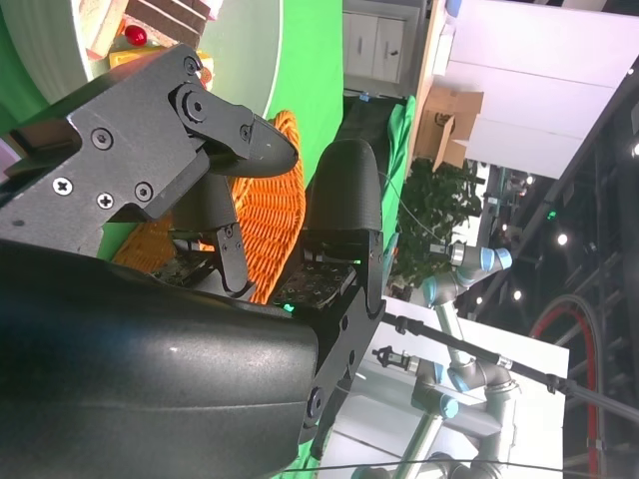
Of the spot at pixel (119, 460) and the spot at pixel (485, 131), the more remote from the camera is the spot at pixel (485, 131).
Seen from the camera, the spot at pixel (341, 253) lies at a depth of 6.5 inches.
The distance from the camera to the spot at pixel (149, 157) is 3.9 inches.
